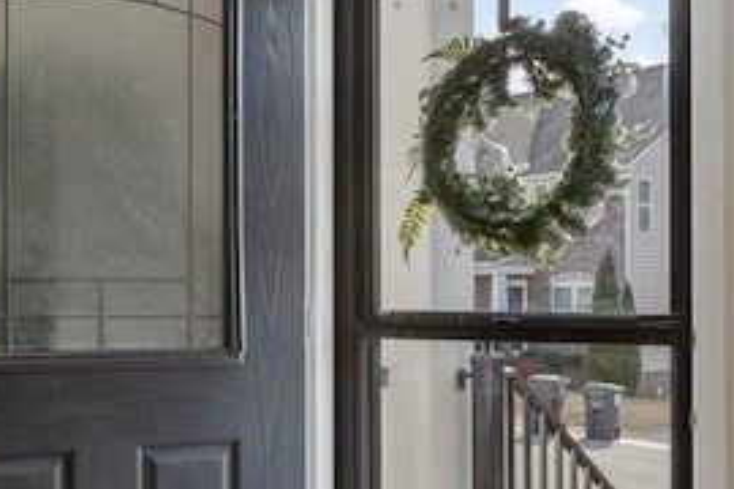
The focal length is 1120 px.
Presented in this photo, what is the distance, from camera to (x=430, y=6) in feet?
8.49

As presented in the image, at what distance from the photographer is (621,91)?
7.31ft

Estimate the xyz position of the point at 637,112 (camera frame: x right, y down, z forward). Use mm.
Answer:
(523, -253, 2228)

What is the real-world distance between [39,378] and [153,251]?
0.36m

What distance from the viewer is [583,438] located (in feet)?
7.69

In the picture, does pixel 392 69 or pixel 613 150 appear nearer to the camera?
pixel 613 150

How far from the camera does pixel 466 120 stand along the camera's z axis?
94.1 inches

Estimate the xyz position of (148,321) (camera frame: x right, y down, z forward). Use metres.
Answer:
(-0.46, 0.16, 2.33)

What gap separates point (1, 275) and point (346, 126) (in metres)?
0.87

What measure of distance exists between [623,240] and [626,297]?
0.11 meters

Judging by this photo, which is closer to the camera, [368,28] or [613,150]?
[613,150]

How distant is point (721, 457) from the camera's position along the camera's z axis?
1913 millimetres

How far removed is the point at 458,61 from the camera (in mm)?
2430

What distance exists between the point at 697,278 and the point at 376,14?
105 cm

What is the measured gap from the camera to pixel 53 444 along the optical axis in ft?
7.14

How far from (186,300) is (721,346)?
42.6 inches

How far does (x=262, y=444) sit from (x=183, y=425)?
0.19m

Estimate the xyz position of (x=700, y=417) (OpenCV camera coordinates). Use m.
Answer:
(0.57, 0.30, 1.95)

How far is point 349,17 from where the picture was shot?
264 cm

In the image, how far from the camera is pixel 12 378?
2153mm
